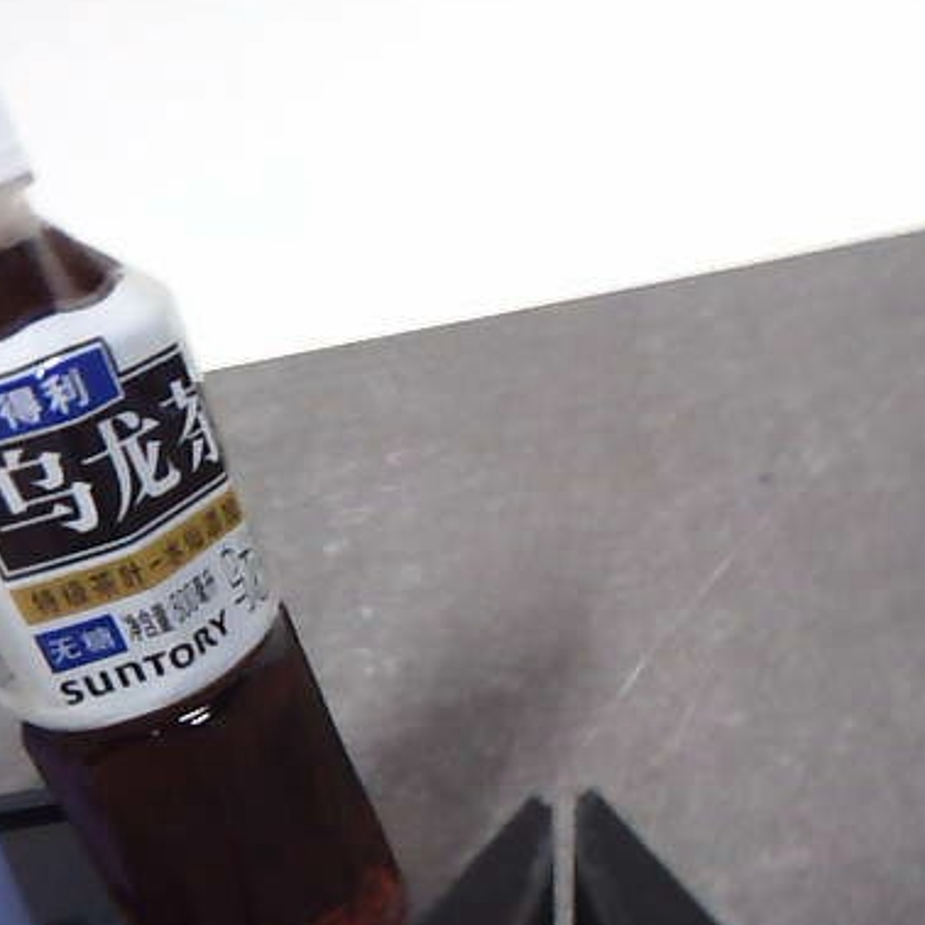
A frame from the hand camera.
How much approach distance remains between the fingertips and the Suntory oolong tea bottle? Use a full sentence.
For the fingertips to be even with the Suntory oolong tea bottle, the arm must advance 3.0 inches.
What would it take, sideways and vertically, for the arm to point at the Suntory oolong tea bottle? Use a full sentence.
The in-plane displacement between the gripper axis and the Suntory oolong tea bottle amounts to 3.0 inches to the left and 0.1 inches up.
